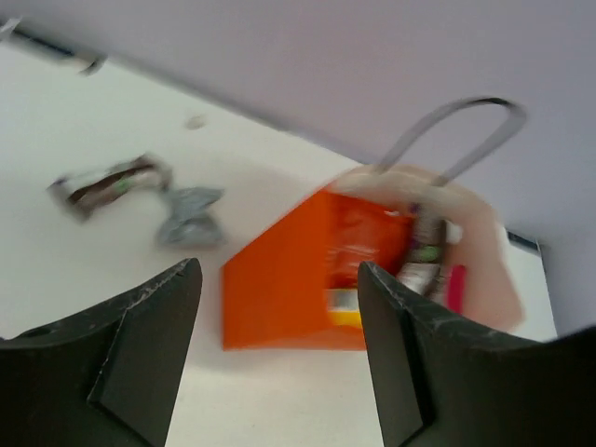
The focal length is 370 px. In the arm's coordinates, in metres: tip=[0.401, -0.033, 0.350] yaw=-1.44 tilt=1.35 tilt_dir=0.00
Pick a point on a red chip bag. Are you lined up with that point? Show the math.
Red chip bag: pixel (358, 242)
Going straight down, the gripper lands at: (144, 348)
Gap right in the picture ≈ 0.140 m
Gap up in the picture ≈ 0.079 m
Picture right, in the arm's axes = (cos(yaw), sin(yaw)) = (cos(-1.44), sin(-1.44)) = (0.130, -0.991)
Picture up, in the arm's axes = (-sin(yaw), cos(yaw)) = (0.991, 0.130)
Move = gap right × picture right + gap up × picture up = 0.140 × (0.130, -0.991) + 0.079 × (0.991, 0.130) = (0.096, -0.128) m
Goal = tip + move = (0.401, -0.033) + (0.096, -0.128) = (0.497, -0.161) m
Distance to move = √(0.096² + (-0.128)²) = 0.160 m
Lined up (within 0.02 m)? 0.160 ≥ 0.02, so no
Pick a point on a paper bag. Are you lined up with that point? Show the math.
Paper bag: pixel (279, 298)
Going straight down, the gripper lands at: (144, 348)
Gap right in the picture ≈ 0.086 m
Gap up in the picture ≈ 0.032 m
Picture right, in the arm's axes = (cos(yaw), sin(yaw)) = (cos(-1.44), sin(-1.44)) = (0.130, -0.991)
Picture up, in the arm's axes = (-sin(yaw), cos(yaw)) = (0.991, 0.130)
Move = gap right × picture right + gap up × picture up = 0.086 × (0.130, -0.991) + 0.032 × (0.991, 0.130) = (0.043, -0.081) m
Goal = tip + move = (0.401, -0.033) + (0.043, -0.081) = (0.444, -0.114) m
Distance to move = √(0.043² + (-0.081)²) = 0.092 m
Lined up (within 0.02 m)? 0.092 ≥ 0.02, so no
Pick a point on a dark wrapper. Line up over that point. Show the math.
Dark wrapper: pixel (424, 247)
Going straight down, the gripper lands at: (144, 348)
Gap right in the picture ≈ 0.200 m
Gap up in the picture ≈ 0.079 m
Picture right, in the arm's axes = (cos(yaw), sin(yaw)) = (cos(-1.44), sin(-1.44)) = (0.130, -0.991)
Picture up, in the arm's axes = (-sin(yaw), cos(yaw)) = (0.991, 0.130)
Move = gap right × picture right + gap up × picture up = 0.200 × (0.130, -0.991) + 0.079 × (0.991, 0.130) = (0.104, -0.188) m
Goal = tip + move = (0.401, -0.033) + (0.104, -0.188) = (0.505, -0.221) m
Distance to move = √(0.104² + (-0.188)²) = 0.215 m
Lined up before the move (within 0.02 m)? 0.215 ≥ 0.02, so no
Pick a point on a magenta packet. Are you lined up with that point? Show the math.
Magenta packet: pixel (454, 284)
Going straight down, the gripper lands at: (144, 348)
Gap right in the picture ≈ 0.252 m
Gap up in the picture ≈ 0.053 m
Picture right, in the arm's axes = (cos(yaw), sin(yaw)) = (cos(-1.44), sin(-1.44)) = (0.130, -0.991)
Picture up, in the arm's axes = (-sin(yaw), cos(yaw)) = (0.991, 0.130)
Move = gap right × picture right + gap up × picture up = 0.252 × (0.130, -0.991) + 0.053 × (0.991, 0.130) = (0.085, -0.243) m
Goal = tip + move = (0.401, -0.033) + (0.085, -0.243) = (0.486, -0.276) m
Distance to move = √(0.085² + (-0.243)²) = 0.257 m
Lined up (within 0.02 m)? 0.257 ≥ 0.02, so no
